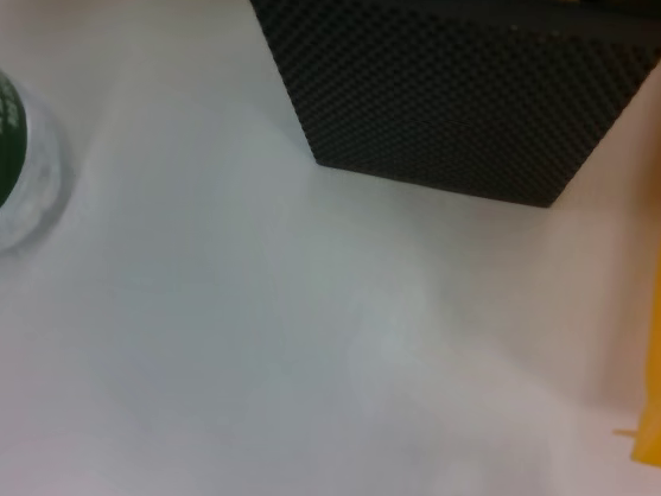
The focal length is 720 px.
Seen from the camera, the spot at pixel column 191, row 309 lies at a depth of 8.4 in.
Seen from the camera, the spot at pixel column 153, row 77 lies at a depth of 9.1 in.
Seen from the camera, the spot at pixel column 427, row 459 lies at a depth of 7.7 in.
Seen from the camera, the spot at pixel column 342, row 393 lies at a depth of 8.0 in.
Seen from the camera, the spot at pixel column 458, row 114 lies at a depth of 6.1 in.
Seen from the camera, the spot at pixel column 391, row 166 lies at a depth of 7.9 in.
